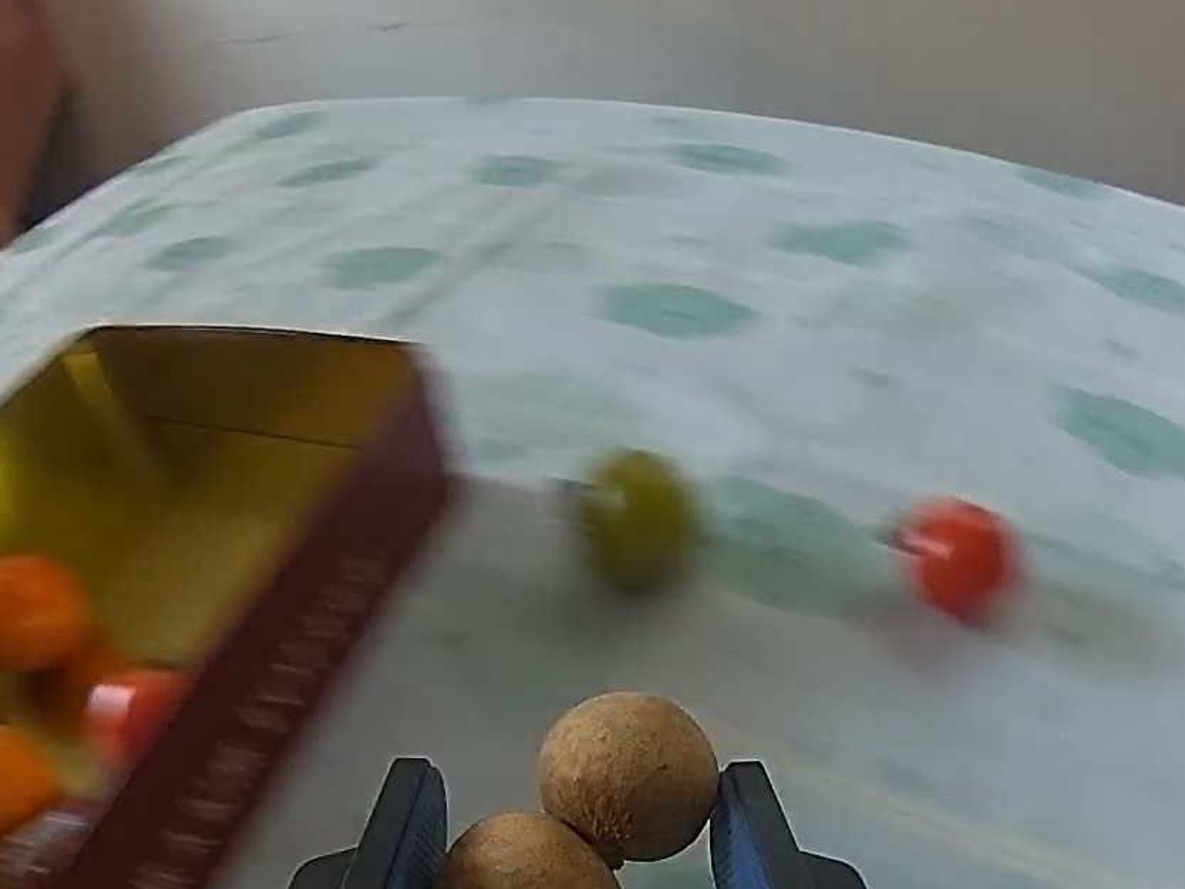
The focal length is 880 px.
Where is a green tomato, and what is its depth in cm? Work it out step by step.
Location: (636, 507)
Endpoints: (620, 450), (654, 586)
Size in the image = sqrt((654 - 620)**2 + (586 - 450)**2) = 140 px
Real size ~ 3.7 cm
Depth = focal length * real size / size in the image = 880 * 3.7 / 140 = 23.3 cm
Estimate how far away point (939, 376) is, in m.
0.30
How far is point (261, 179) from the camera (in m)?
0.55
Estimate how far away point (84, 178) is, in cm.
199.4
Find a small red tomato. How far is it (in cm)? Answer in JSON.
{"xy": [960, 551], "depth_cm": 20.9}
